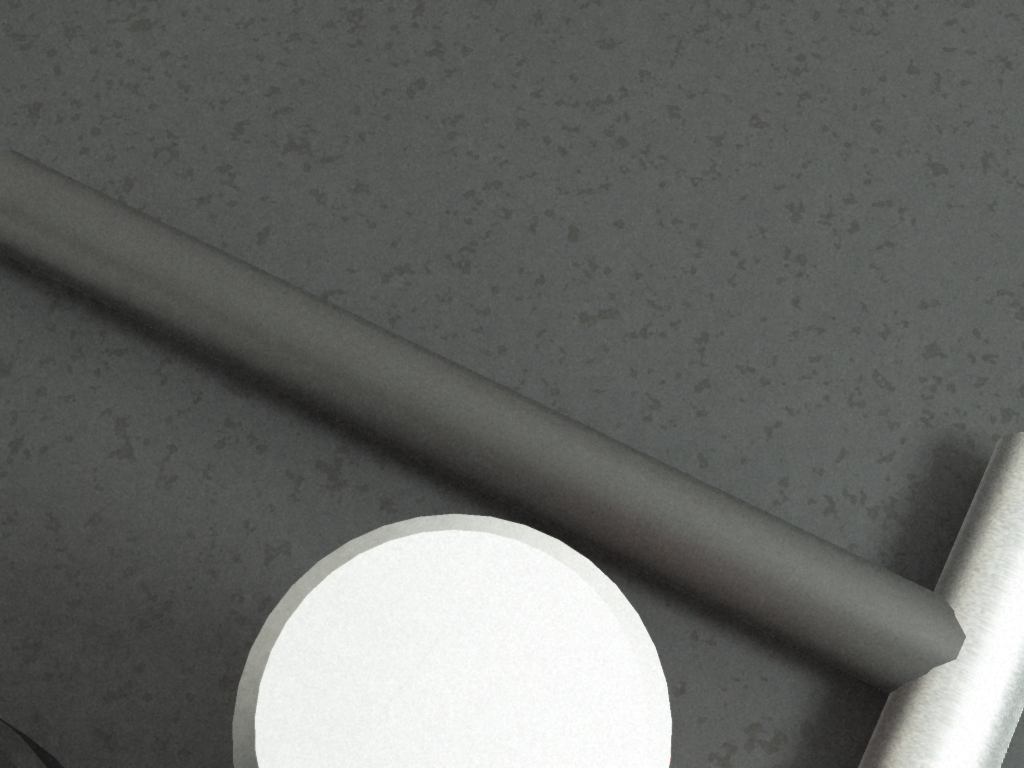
Query: Quick one: depth of pixel <221, 341>? Tell me briefly.
Result: From the viewpoint of this photo, pixel <221, 341> is 365 millimeters away.
Query: Quick one: depth of pixel <854, 627>? Tell me briefly.
Result: From the viewpoint of this photo, pixel <854, 627> is 333 millimeters away.
Query: Quick one: depth of pixel <660, 643>? Tell me briefly.
Result: From the viewpoint of this photo, pixel <660, 643> is 356 millimeters away.
